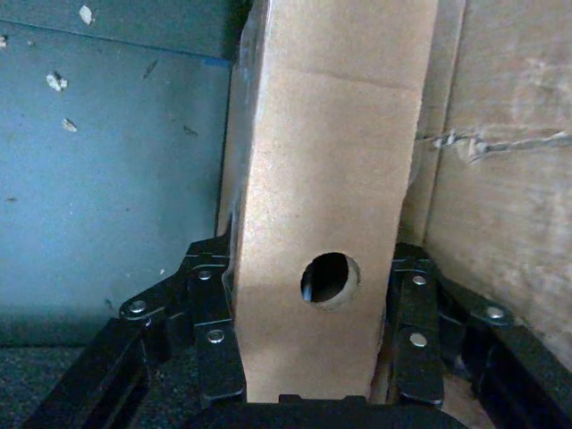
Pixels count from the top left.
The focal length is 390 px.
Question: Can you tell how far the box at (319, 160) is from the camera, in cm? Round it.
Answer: around 11 cm

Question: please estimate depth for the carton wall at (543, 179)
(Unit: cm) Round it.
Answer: around 12 cm

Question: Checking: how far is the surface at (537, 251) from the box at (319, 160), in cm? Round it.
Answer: around 7 cm

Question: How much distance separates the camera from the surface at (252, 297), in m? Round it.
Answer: around 0.11 m

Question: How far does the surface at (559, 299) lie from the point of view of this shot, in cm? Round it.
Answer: around 11 cm

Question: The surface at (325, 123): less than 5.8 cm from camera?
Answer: no

